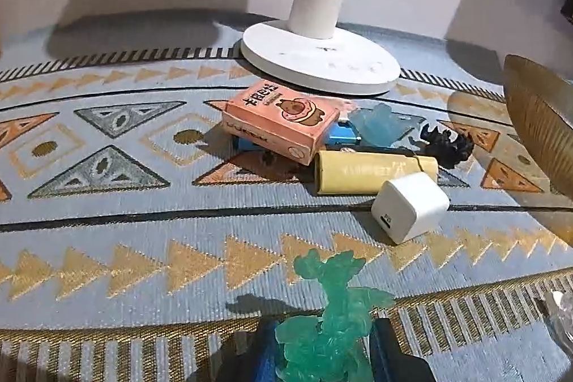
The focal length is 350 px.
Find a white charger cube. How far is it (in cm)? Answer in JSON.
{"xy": [411, 207], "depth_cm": 16.4}
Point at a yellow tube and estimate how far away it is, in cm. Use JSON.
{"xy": [372, 171], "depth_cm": 19.2}
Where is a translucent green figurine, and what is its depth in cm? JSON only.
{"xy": [329, 330], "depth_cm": 10.8}
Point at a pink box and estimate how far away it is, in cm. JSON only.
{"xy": [278, 119], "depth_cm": 17.5}
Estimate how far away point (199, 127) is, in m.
0.206
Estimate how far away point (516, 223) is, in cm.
22.5
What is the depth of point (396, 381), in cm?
8.7
